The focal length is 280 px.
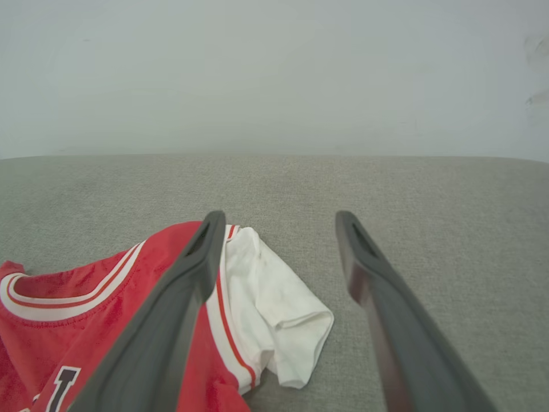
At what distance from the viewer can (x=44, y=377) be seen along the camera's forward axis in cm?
18.6

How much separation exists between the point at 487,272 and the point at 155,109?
64.4cm

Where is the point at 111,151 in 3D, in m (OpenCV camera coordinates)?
(-0.420, -0.140, 0.714)

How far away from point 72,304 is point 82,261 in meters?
0.06

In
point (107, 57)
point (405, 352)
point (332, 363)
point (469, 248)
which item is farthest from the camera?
point (107, 57)

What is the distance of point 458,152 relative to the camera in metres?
0.56

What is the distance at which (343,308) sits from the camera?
0.723 ft

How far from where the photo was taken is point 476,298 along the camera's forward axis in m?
0.22

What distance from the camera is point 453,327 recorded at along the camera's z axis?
0.664 ft

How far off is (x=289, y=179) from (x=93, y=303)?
0.805ft

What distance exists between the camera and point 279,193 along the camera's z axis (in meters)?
0.34

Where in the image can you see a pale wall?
(255, 68)

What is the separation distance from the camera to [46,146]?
0.74 meters

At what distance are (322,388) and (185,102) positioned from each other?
57.6 cm

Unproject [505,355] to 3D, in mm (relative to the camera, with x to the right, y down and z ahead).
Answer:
(161, 104, 186)

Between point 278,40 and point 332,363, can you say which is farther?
point 278,40

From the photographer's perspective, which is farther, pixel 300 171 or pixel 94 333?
pixel 300 171

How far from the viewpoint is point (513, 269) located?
23.5 cm
